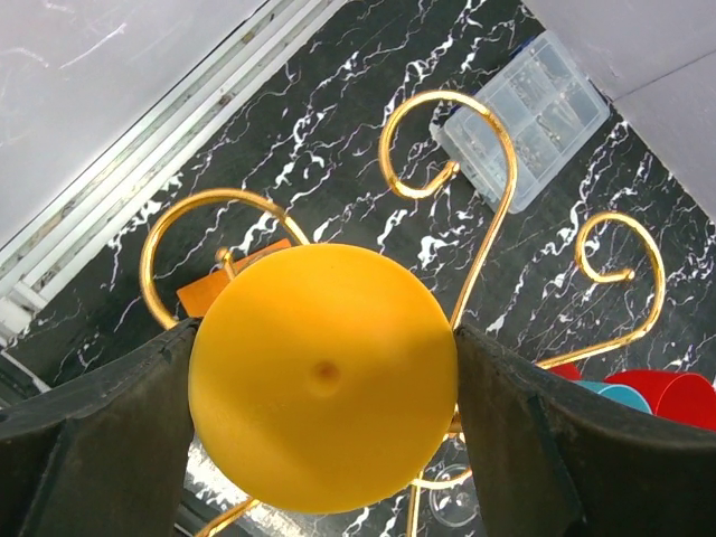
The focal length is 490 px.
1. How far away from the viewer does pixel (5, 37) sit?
24.9 centimetres
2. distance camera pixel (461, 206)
58.2 centimetres
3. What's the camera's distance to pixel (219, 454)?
12.4 centimetres
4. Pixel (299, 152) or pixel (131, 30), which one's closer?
pixel (131, 30)
